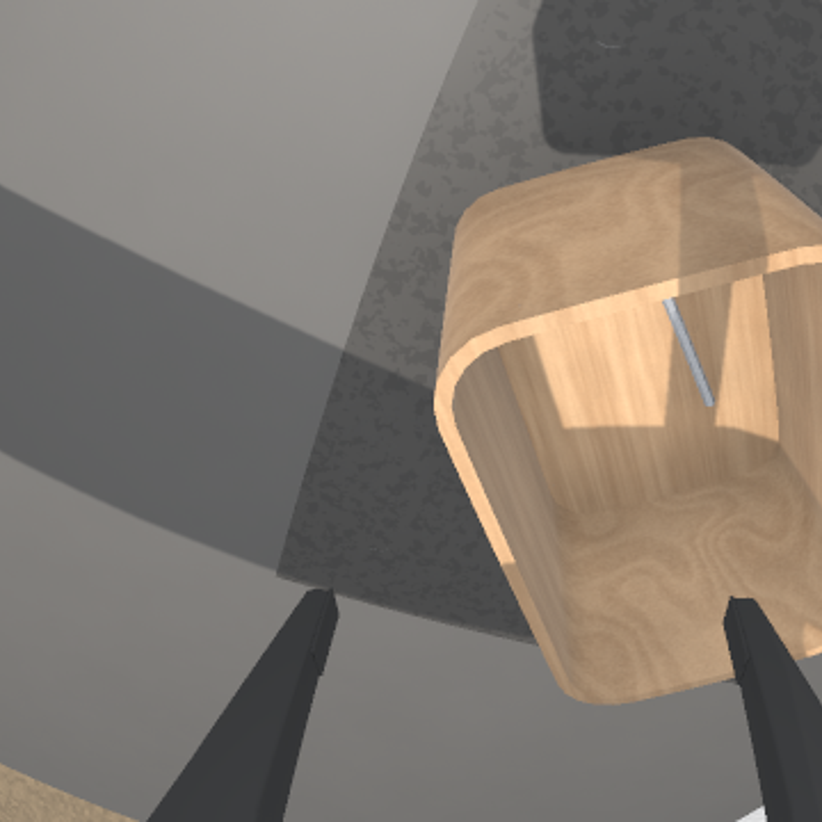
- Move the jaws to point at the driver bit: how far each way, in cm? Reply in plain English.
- Approximately 5.0 centimetres to the right and 1.7 centimetres up.
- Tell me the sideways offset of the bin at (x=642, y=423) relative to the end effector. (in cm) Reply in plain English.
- About 3.8 centimetres to the right.
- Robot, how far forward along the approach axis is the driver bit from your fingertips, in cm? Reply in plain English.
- Something like 9.7 centimetres.
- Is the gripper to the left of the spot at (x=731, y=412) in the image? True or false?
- true
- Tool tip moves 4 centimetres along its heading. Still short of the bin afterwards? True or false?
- true
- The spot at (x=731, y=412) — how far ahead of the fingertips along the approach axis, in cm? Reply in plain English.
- Approx. 10.3 centimetres.
